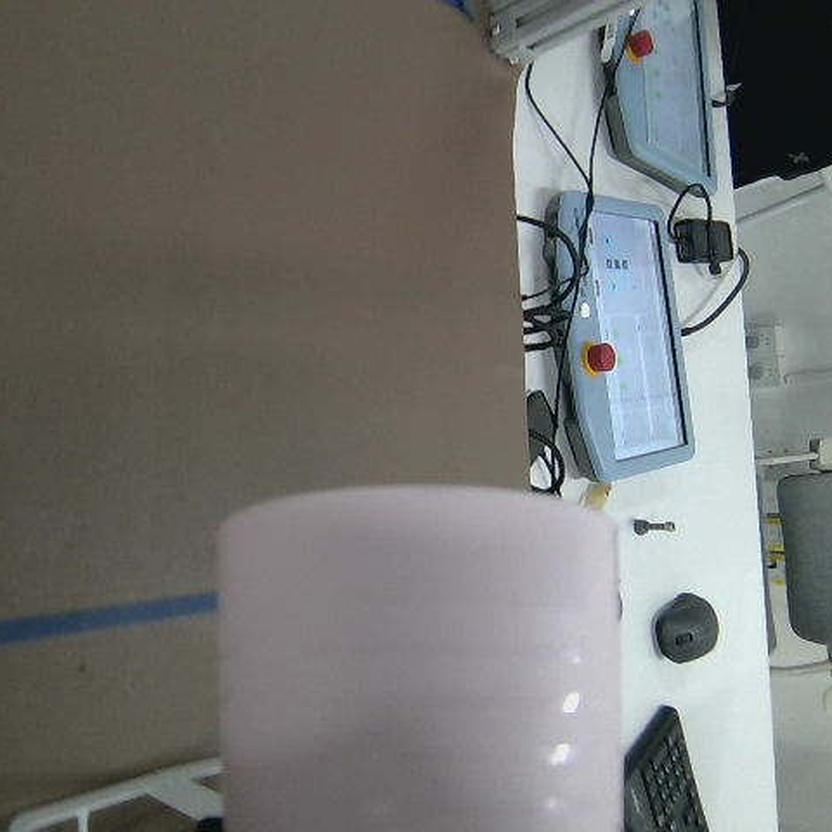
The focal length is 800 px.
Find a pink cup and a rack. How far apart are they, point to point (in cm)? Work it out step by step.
Pink cup: pixel (422, 666), depth ≈ 10.9 cm
Rack: pixel (115, 801), depth ≈ 37.2 cm
Difference across the image ≈ 18.7 cm
Depth difference = 37.2 - 10.9 = 26.3 cm
Total distance = √(difference across the image² + depth difference²) = √(18.7² + 26.3²) = 32.3 cm
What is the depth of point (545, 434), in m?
0.75
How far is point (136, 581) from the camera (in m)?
0.38
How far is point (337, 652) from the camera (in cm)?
11.4
